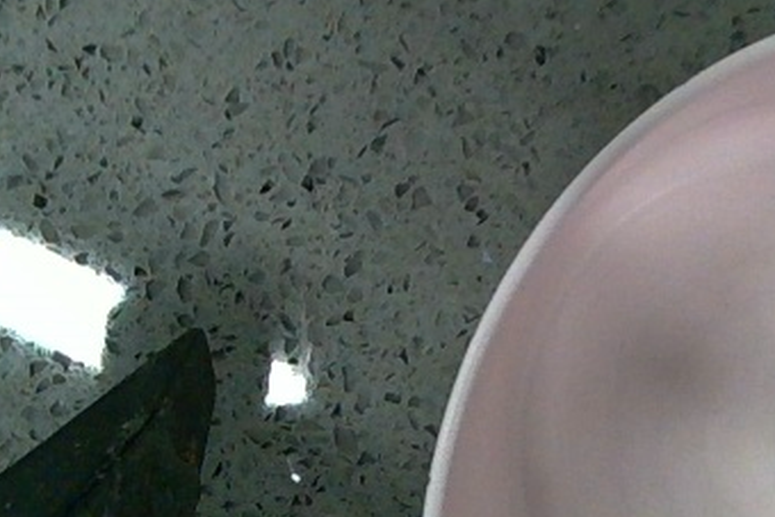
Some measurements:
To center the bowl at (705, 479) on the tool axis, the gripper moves 2.3 centimetres right and 3.8 centimetres down.
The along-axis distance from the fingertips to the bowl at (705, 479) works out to 1.5 centimetres.
